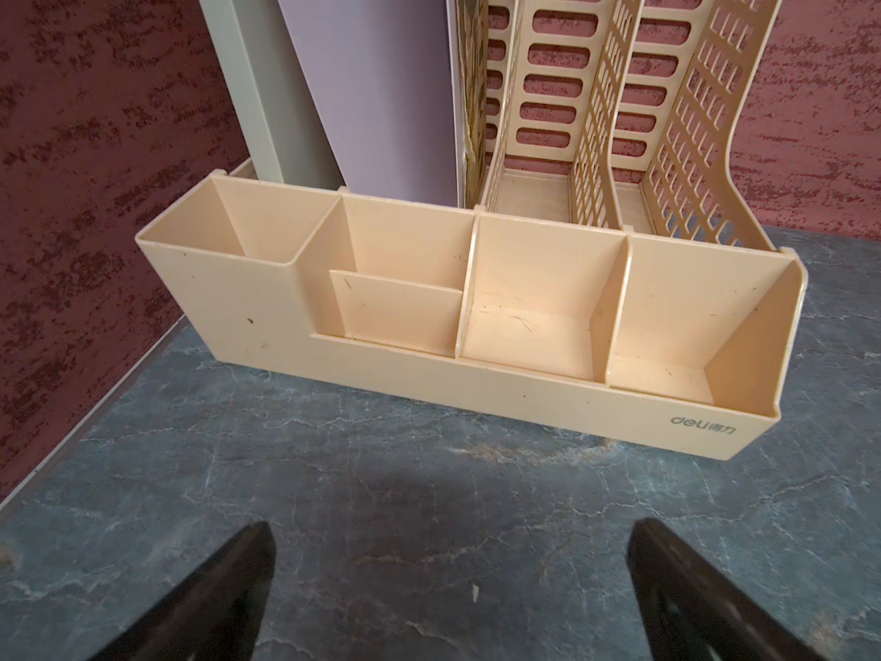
**Along the tool's pointing axis, how far past the tip is the tan organizer at x=499, y=345?**
~137 millimetres.

**Determine the left-right offset of the tan organizer at x=499, y=345 from the fingertips.**
29 millimetres to the right.

